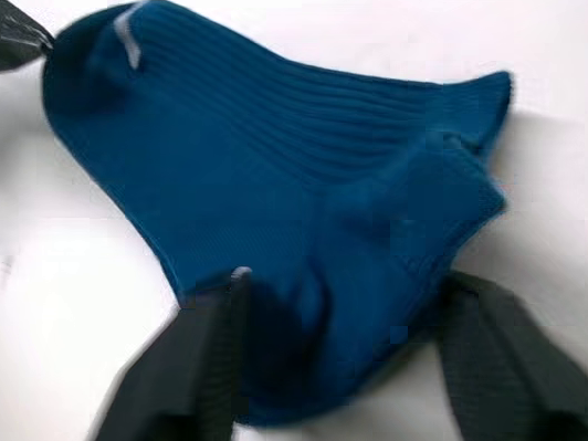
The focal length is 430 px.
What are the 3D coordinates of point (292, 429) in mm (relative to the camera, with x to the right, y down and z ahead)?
(0, 46, 92)

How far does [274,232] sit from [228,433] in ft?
0.180

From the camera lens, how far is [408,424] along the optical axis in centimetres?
8.6

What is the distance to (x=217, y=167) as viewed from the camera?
0.443 feet

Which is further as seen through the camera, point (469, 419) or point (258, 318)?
point (258, 318)

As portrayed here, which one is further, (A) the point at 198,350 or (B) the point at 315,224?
(B) the point at 315,224

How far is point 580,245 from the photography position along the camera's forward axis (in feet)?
0.297

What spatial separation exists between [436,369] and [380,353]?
0.013 m

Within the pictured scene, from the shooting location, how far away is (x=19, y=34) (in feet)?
0.483

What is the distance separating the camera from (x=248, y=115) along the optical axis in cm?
13.9

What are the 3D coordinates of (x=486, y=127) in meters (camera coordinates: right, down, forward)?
(0.044, -0.021, 0.099)

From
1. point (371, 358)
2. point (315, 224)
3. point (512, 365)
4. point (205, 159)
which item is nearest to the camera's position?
point (512, 365)

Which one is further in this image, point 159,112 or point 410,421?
point 159,112

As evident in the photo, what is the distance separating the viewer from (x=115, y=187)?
0.147 metres

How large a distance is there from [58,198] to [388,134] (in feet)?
0.461

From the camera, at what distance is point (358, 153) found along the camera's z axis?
11.3 cm

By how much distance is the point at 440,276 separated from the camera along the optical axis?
79 millimetres

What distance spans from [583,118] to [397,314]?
68mm

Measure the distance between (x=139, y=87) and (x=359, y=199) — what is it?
0.358 feet

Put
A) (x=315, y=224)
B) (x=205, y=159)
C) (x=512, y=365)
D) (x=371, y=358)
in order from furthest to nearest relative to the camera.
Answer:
(x=205, y=159) > (x=315, y=224) > (x=371, y=358) > (x=512, y=365)

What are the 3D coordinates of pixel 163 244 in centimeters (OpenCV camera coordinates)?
(-3.9, 0.7, 12.8)

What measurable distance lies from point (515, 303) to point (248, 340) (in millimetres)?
55

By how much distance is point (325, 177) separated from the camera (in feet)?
0.384
